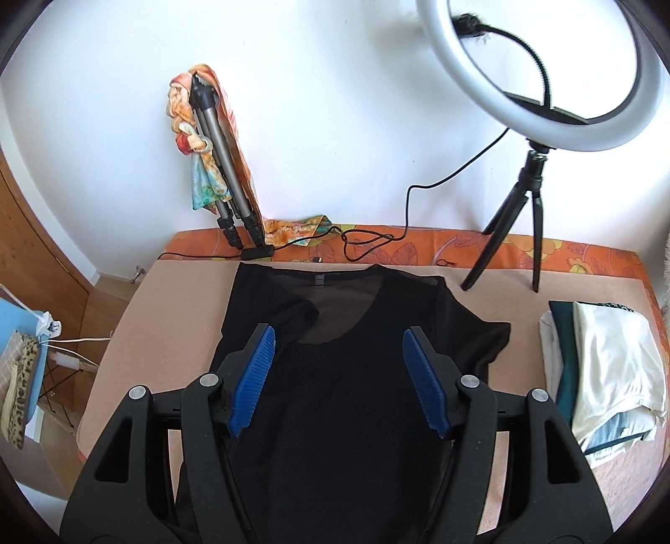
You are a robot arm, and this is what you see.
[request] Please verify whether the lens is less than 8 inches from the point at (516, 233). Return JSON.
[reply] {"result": false}
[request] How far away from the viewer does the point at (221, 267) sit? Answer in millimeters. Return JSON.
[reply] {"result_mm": 452}
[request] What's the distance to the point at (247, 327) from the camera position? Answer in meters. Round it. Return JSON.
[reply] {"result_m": 0.33}
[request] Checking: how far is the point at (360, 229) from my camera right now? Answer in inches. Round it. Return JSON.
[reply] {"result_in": 18}
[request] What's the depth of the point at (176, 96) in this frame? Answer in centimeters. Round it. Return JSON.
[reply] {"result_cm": 25}
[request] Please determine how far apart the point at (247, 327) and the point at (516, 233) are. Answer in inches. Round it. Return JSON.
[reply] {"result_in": 18}
